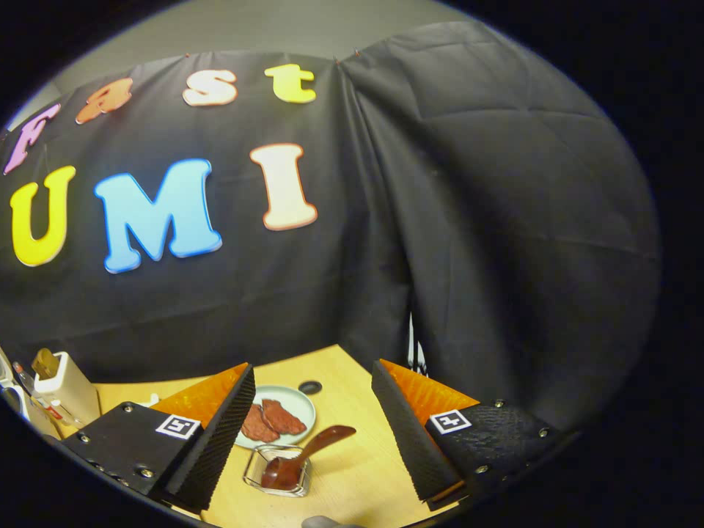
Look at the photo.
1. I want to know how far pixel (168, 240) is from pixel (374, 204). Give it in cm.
64.8
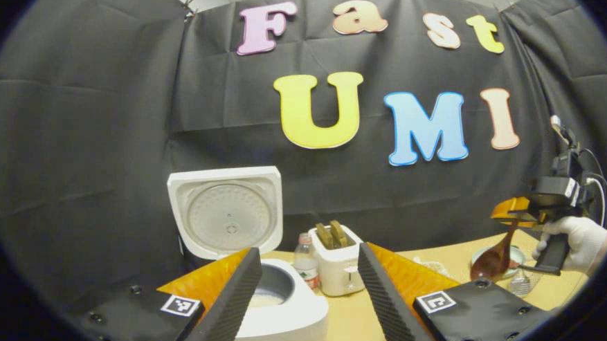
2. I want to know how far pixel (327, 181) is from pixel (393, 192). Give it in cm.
27.7
